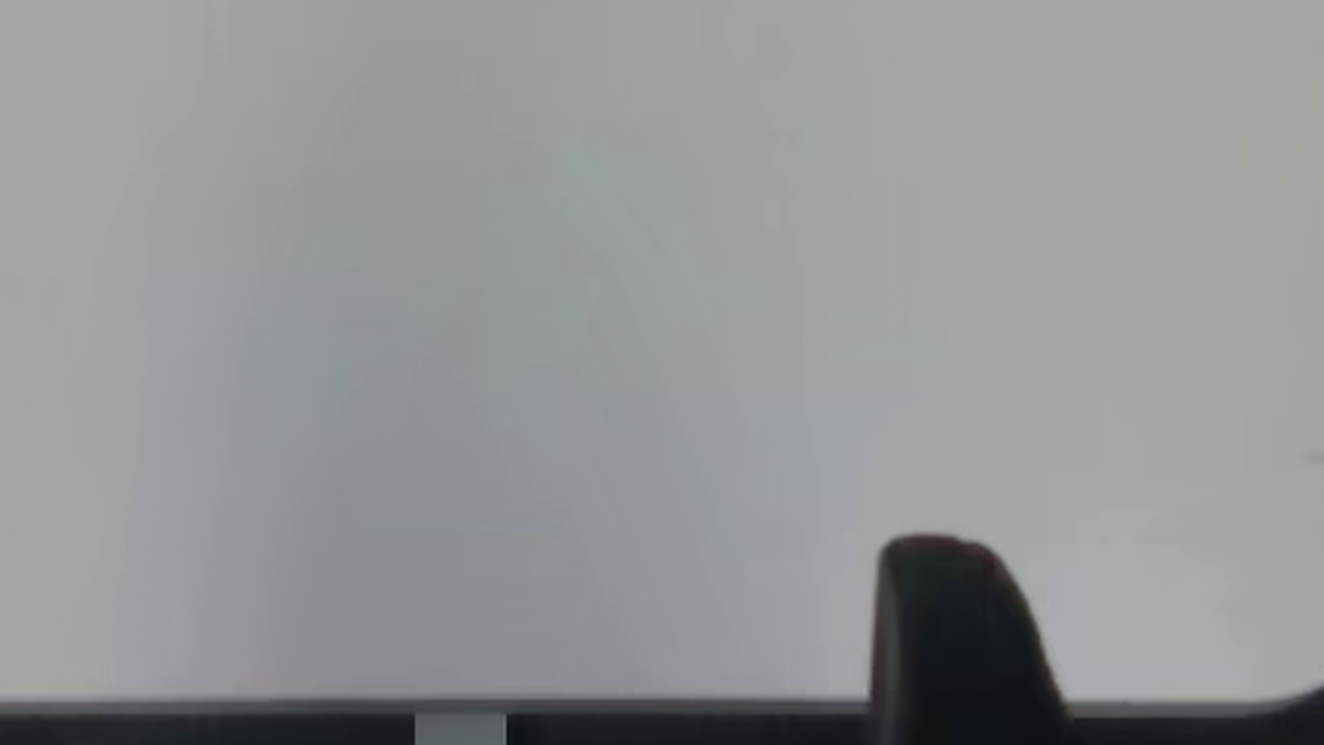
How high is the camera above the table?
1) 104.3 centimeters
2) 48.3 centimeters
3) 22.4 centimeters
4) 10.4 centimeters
2
